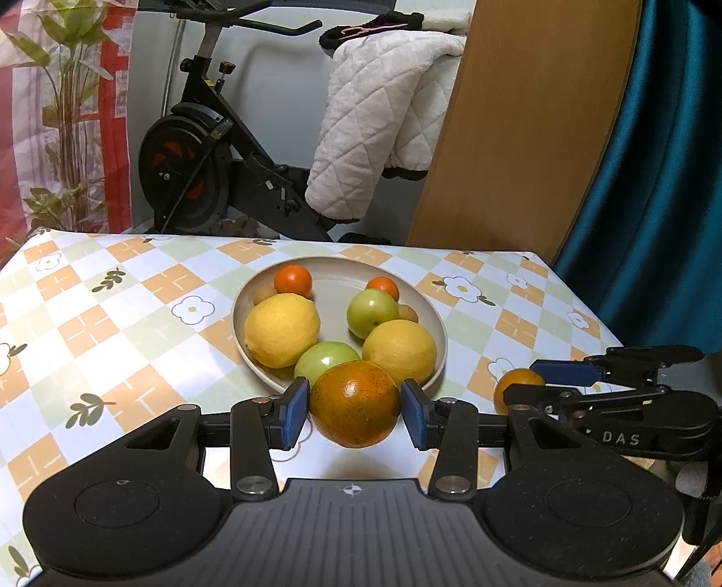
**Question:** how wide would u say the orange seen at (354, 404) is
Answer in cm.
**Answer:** 3.9 centimeters

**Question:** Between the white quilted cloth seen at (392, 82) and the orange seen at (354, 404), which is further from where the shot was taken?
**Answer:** the white quilted cloth

